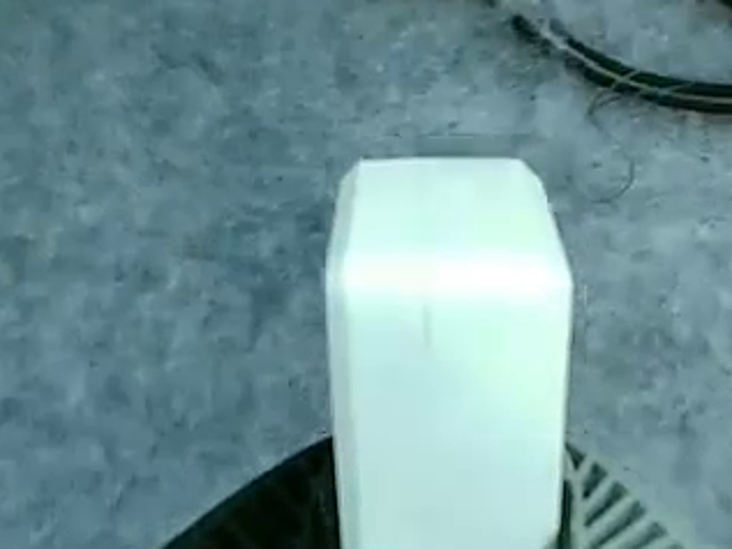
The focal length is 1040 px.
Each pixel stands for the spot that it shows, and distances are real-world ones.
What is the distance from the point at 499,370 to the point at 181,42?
0.080m

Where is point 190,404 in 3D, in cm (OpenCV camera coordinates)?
(-2.8, 2.1, 16.7)

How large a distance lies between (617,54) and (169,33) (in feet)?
0.211

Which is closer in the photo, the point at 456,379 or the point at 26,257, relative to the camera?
the point at 456,379

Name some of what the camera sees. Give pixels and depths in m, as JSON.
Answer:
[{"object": "white outlet socket block", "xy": [449, 395], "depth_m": 0.100}]

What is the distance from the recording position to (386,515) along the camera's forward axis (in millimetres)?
107

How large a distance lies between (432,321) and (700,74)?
0.248ft

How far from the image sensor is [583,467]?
0.118m

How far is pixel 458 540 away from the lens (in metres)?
0.108

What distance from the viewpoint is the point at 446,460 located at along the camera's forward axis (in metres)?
0.104

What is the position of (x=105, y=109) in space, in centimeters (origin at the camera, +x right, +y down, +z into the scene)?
(-3.8, -2.4, 15.7)

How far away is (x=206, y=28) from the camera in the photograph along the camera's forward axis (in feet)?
0.503

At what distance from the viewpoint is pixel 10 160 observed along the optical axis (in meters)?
0.160

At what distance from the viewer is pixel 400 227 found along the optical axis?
102 millimetres

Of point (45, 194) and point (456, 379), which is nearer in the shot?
point (456, 379)

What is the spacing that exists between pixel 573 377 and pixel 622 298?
1.5 cm

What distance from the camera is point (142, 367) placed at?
0.545 feet
